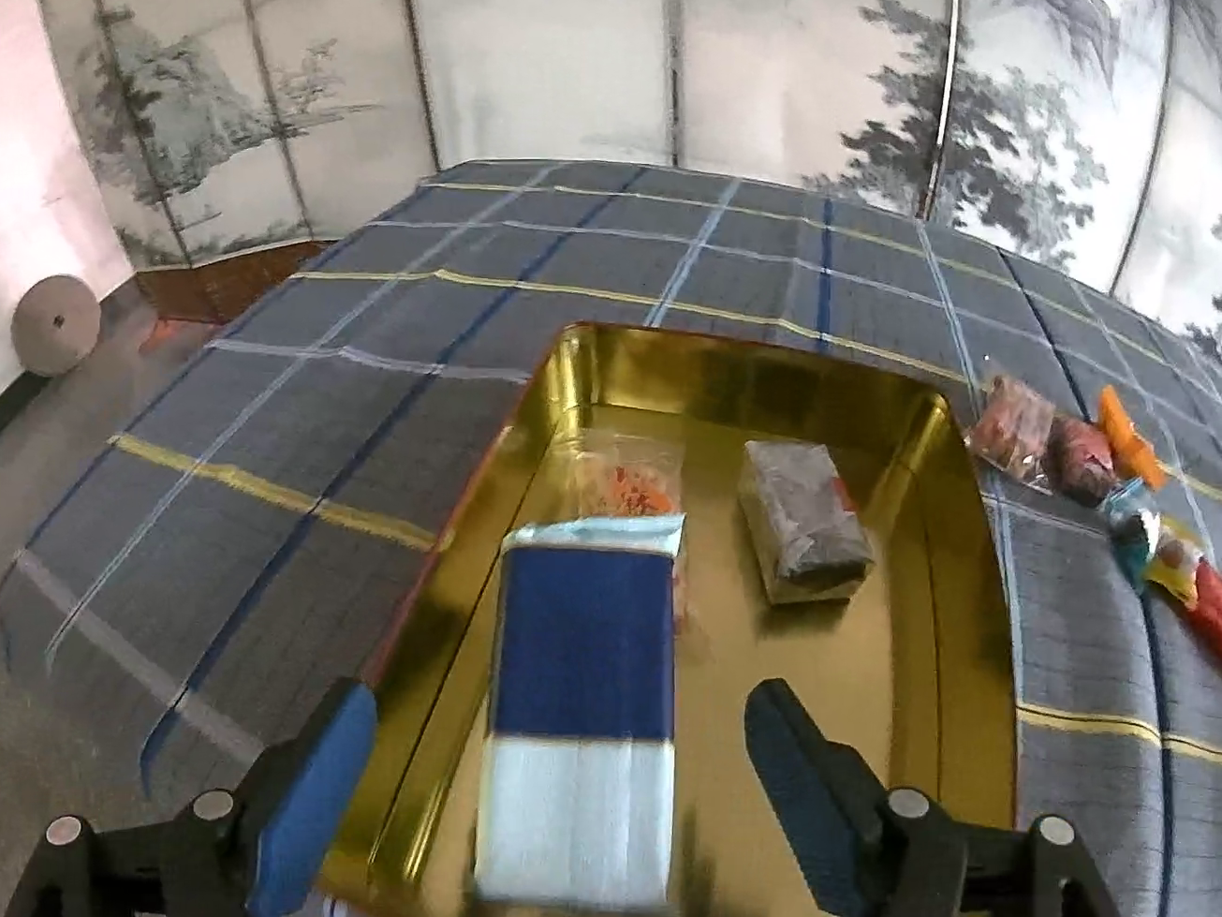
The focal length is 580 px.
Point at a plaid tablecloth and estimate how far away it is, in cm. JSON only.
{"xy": [264, 423], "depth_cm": 30.0}
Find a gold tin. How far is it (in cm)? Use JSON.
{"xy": [966, 648], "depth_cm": 15.8}
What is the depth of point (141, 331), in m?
1.916
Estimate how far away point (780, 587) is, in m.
0.193
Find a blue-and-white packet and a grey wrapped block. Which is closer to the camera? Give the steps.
Blue-and-white packet: pixel (582, 704), depth ≈ 15.8 cm
Grey wrapped block: pixel (802, 522), depth ≈ 19.2 cm
Compare the depths: 15.8 < 19.2
Answer: blue-and-white packet
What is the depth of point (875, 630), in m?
0.195
